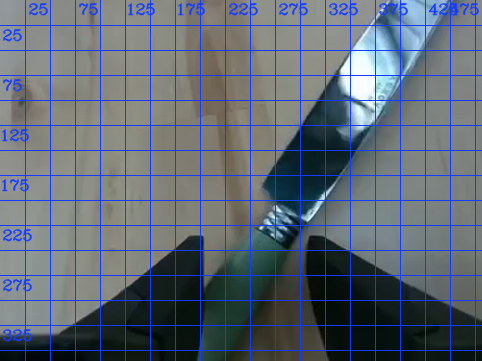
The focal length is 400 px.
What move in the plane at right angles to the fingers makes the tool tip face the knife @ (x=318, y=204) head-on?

1.7 centimeters right and 1.2 centimeters up, then it's aligned.

